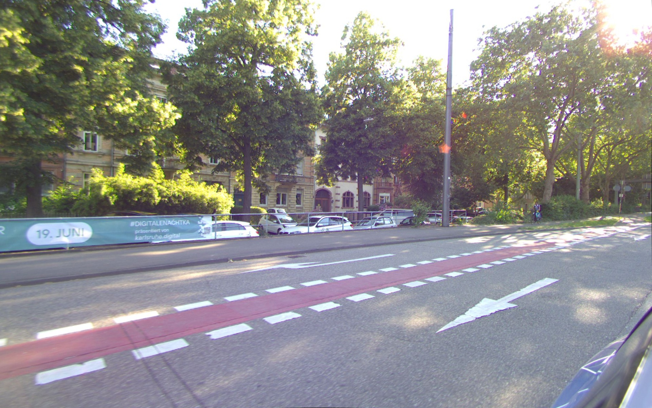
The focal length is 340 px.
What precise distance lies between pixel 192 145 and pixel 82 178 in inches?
575

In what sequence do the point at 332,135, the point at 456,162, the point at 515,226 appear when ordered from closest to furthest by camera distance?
the point at 515,226 → the point at 332,135 → the point at 456,162

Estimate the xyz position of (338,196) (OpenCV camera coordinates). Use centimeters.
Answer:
(223, -53, 4491)

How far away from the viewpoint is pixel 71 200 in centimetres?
2163

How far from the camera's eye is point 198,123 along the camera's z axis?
17.1m

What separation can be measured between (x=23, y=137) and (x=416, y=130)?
912 inches

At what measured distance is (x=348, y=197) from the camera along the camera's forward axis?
48.1 metres

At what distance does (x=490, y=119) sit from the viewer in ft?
88.4

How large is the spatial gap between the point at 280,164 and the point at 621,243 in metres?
15.3

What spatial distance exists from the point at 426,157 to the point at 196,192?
60.5 feet

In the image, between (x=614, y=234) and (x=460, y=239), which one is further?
(x=614, y=234)

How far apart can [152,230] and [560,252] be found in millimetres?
12276

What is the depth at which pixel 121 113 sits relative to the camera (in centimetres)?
1216

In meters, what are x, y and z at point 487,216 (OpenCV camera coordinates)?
(11.26, 1.09, 22.93)

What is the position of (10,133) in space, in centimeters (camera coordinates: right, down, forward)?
(-946, -195, 1025)

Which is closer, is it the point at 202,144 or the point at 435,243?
the point at 435,243

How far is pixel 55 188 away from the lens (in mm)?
25390

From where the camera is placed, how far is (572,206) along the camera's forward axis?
102 feet

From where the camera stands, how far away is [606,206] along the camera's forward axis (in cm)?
3923

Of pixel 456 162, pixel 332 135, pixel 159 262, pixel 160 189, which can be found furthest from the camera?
pixel 456 162

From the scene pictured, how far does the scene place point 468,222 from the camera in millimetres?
22005

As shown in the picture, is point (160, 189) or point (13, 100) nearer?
point (13, 100)

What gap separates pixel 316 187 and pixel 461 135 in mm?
18243
